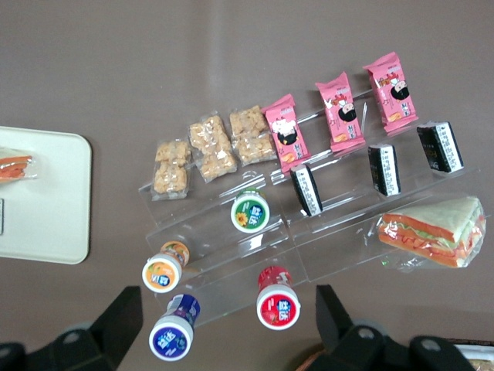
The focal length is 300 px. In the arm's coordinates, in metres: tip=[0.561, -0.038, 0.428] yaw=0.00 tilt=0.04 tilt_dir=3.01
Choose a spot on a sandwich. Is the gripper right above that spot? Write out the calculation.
Sandwich: at (443, 231)
Going straight down, the gripper lands at: (252, 200)
Error right in the image ≈ 0.225 m
Error up in the image ≈ -0.026 m
Image right, in the arm's axes = (cos(yaw), sin(yaw)) = (cos(0.00), sin(0.00)) = (1.000, 0.000)
Image up, in the arm's axes = (-sin(yaw), cos(yaw)) = (0.000, 1.000)
Move = error right × image right + error up × image up = 0.225 × (1.000, 0.000) + (-0.026) × (0.000, 1.000) = (0.225, -0.026) m
New position = tip + move = (0.561, -0.038) + (0.225, -0.026) = (0.786, -0.064) m
Length of the move = √(0.225² + (-0.026)²) = 0.226 m
Lined up (within 0.02 m)? 0.226 ≥ 0.02, so no
